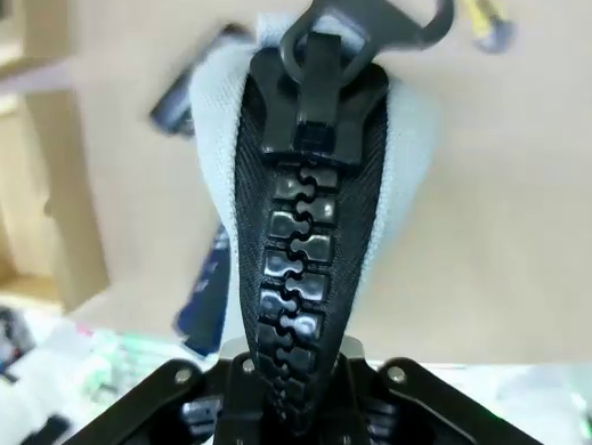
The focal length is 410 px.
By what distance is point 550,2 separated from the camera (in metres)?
0.279

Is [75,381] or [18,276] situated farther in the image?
[75,381]

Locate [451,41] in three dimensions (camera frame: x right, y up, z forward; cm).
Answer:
(13.3, 15.1, 31.2)

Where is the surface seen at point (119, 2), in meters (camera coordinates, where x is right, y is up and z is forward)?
(-0.182, 0.229, 0.364)

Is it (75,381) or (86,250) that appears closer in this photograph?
(86,250)

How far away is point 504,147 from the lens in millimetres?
328

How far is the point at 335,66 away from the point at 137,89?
357mm

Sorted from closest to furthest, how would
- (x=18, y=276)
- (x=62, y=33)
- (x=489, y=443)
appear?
1. (x=489, y=443)
2. (x=62, y=33)
3. (x=18, y=276)

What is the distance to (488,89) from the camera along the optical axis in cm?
31.7

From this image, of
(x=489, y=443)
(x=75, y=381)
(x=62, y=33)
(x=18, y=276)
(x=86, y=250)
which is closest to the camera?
(x=489, y=443)

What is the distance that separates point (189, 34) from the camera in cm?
36.0

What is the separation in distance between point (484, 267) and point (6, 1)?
63.2cm

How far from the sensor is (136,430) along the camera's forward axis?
8.7cm

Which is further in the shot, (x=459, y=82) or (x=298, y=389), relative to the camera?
(x=459, y=82)

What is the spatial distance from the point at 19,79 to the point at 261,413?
0.518 meters

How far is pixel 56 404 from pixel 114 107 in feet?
1.717

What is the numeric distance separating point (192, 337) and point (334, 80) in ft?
1.041

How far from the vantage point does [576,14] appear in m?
0.275

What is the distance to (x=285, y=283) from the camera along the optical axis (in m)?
0.083

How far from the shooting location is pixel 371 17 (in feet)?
0.318

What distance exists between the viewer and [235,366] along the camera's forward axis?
0.100m

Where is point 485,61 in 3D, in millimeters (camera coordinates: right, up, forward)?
(163, 135, 310)

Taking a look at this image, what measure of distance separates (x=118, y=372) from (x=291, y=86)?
0.761 m
